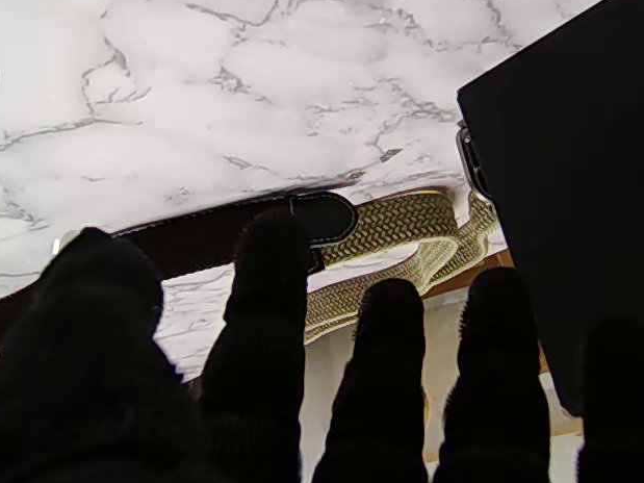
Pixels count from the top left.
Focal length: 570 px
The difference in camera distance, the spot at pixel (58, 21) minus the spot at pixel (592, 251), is -1.4 inches.
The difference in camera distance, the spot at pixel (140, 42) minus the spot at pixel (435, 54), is -1.4 inches.
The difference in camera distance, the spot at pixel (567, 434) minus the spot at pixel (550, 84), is 13.6 inches.
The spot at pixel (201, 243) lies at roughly 12.8 inches from the camera.
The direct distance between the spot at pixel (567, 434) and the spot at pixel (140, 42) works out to 21.7 inches.
